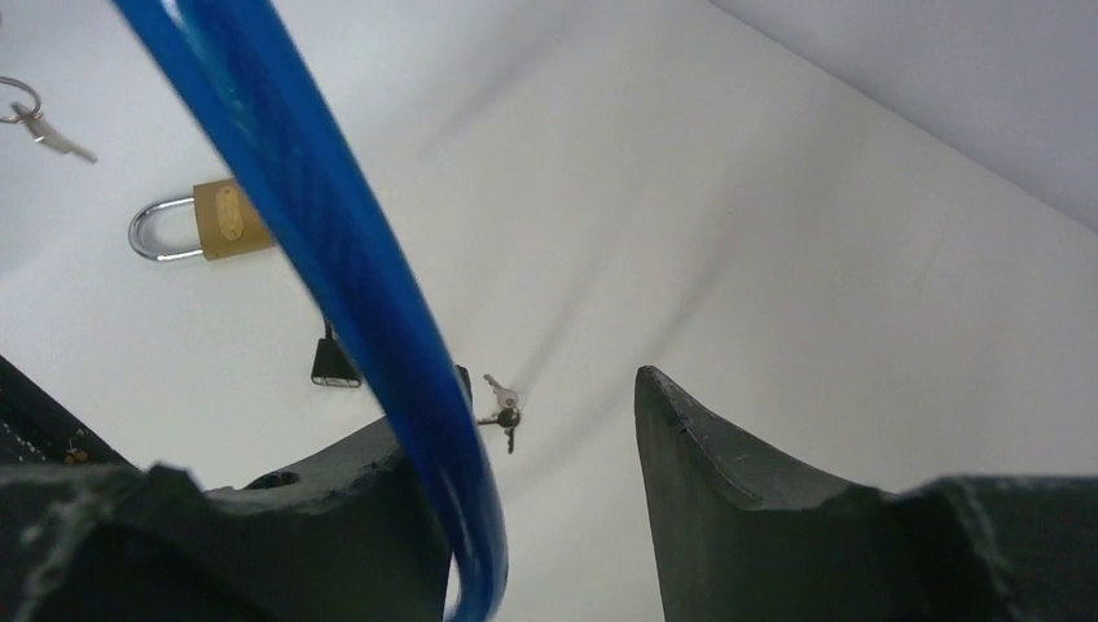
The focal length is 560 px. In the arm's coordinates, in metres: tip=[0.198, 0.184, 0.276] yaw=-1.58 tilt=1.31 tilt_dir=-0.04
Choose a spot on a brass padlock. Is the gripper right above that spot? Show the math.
Brass padlock: at (235, 233)
Where the gripper would land: (510, 496)
Error right in the image ≈ -0.219 m
Error up in the image ≈ 0.188 m
Image right, in the arm's axes = (cos(yaw), sin(yaw)) = (cos(-1.58), sin(-1.58)) = (-0.009, -1.000)
Image up, in the arm's axes = (-sin(yaw), cos(yaw)) = (1.000, -0.009)
Move = error right × image right + error up × image up = -0.219 × (-0.009, -1.000) + 0.188 × (1.000, -0.009) = (0.190, 0.217) m
New position = tip + move = (0.198, 0.184) + (0.190, 0.217) = (0.388, 0.401) m
Distance to move = √(0.190² + 0.217²) = 0.288 m
Lined up (within 0.02 m)? 0.288 ≥ 0.02, so no
